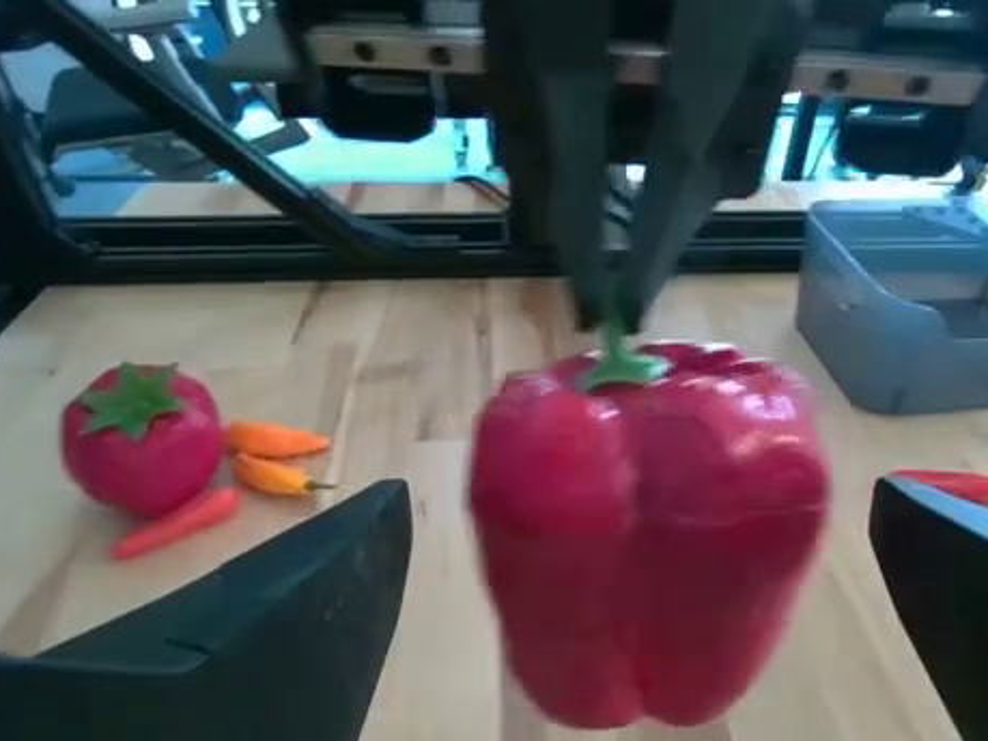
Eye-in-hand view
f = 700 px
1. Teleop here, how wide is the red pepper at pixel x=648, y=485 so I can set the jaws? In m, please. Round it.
0.06 m
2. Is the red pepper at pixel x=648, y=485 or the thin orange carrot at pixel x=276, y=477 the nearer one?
the red pepper
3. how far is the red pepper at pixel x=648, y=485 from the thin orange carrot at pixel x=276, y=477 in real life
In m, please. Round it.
0.29 m
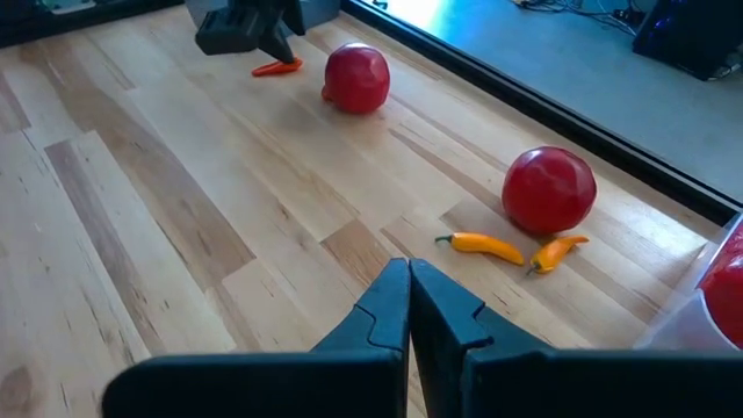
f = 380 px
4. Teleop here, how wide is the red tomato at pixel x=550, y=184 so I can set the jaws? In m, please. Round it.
0.06 m
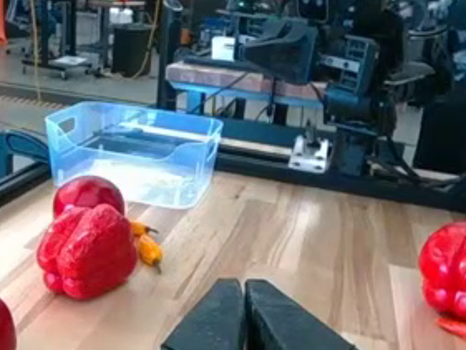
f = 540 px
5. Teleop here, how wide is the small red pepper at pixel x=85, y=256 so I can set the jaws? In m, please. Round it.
0.07 m
